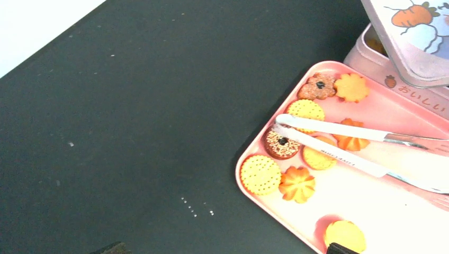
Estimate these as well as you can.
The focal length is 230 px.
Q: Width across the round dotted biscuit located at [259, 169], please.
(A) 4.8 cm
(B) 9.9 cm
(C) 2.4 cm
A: (A)
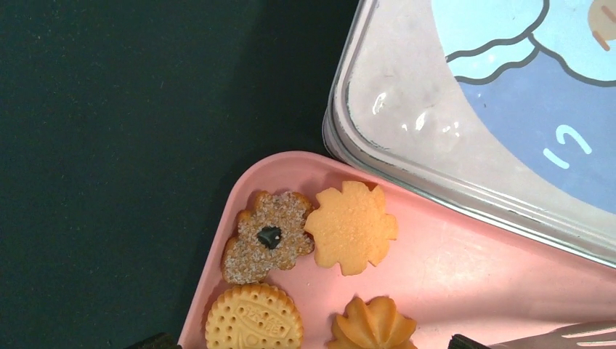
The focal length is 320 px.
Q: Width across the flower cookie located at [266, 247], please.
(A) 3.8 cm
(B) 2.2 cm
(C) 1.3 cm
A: (A)
